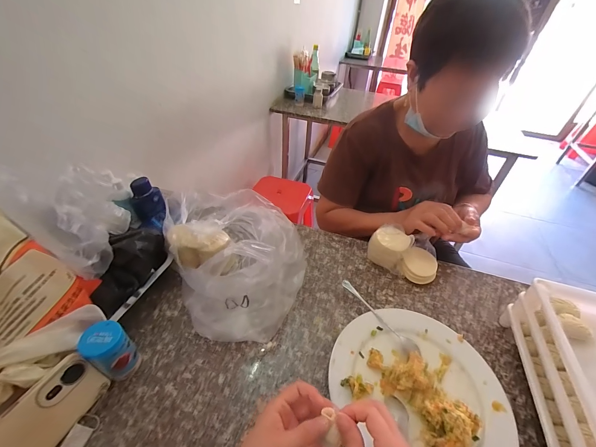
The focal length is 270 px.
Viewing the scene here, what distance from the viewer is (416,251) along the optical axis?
562mm

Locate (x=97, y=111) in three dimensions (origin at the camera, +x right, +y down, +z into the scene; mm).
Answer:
(-408, -227, 545)

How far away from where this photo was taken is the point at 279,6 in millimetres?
1194

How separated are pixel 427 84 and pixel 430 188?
270 millimetres

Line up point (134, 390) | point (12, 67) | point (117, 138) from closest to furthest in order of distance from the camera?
point (12, 67) → point (134, 390) → point (117, 138)

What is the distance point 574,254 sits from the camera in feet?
5.741

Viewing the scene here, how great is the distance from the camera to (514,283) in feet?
1.852

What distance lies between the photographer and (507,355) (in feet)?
1.477

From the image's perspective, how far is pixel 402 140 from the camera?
0.648 metres

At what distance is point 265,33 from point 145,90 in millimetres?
709

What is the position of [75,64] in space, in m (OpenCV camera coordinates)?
(-0.399, -0.285, 0.480)

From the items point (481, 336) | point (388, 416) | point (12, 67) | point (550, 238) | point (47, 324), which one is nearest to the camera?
point (388, 416)

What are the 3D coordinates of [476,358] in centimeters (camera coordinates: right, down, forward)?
(27.9, 21.1, 41.9)

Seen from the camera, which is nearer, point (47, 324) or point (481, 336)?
point (47, 324)

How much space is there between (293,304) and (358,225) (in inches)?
10.89

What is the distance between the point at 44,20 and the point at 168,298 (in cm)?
48.9

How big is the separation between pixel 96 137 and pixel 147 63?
1.093 ft

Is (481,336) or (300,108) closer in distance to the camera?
(481,336)

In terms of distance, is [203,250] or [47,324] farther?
[203,250]

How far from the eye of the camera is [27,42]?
36.3 centimetres

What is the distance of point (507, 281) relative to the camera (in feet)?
1.869

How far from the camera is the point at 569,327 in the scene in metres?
0.371

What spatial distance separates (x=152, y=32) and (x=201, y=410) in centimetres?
92.0
